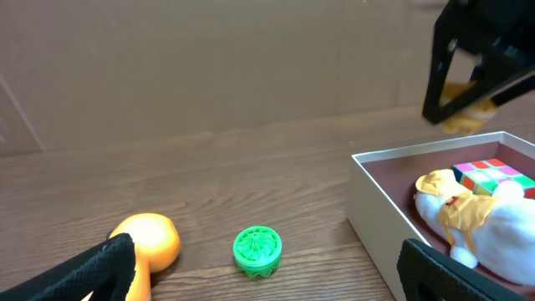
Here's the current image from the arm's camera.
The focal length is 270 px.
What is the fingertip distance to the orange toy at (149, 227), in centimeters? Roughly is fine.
22 cm.
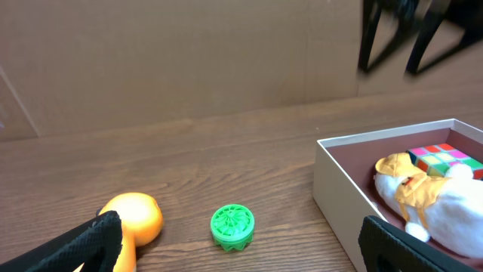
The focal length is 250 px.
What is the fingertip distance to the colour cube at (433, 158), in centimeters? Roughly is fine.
32 cm.
